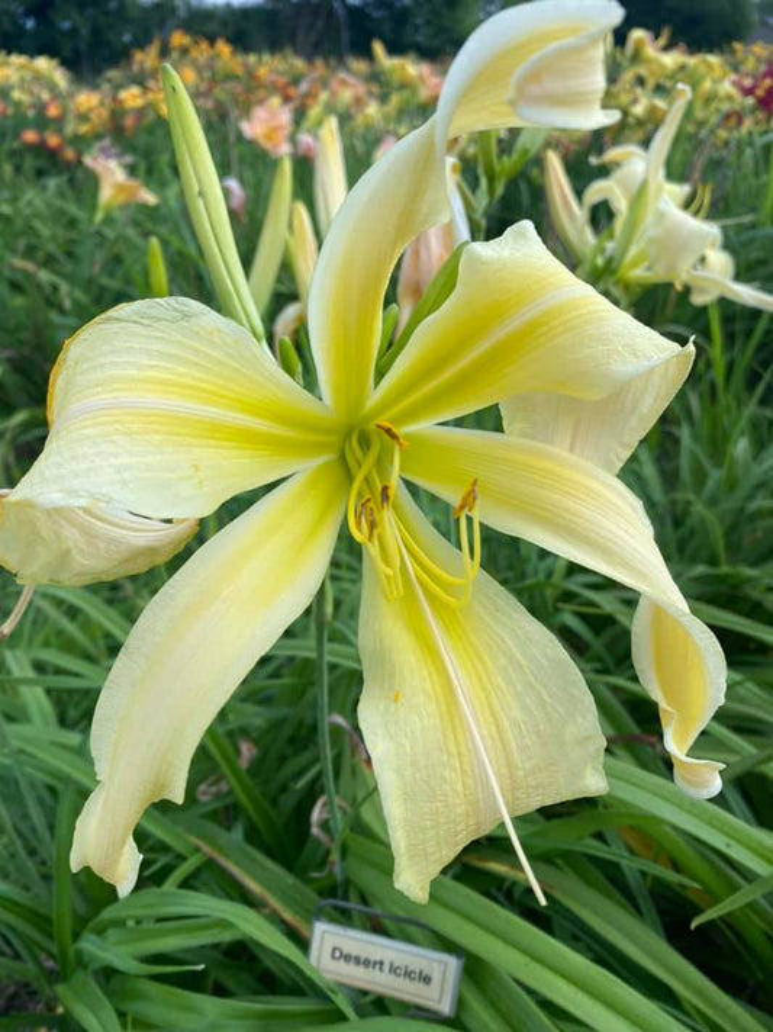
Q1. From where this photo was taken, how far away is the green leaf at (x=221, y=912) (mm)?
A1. 697 millimetres or so.

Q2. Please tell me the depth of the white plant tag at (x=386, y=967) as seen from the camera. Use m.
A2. Approximately 0.687 metres.

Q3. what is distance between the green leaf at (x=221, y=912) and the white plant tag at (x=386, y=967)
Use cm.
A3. Close to 8.2 centimetres.

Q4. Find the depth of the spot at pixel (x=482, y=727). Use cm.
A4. 56.3 centimetres.

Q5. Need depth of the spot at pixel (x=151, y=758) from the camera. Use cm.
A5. That's 53.3 centimetres.

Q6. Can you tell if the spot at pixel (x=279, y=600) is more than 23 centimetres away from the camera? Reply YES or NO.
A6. YES

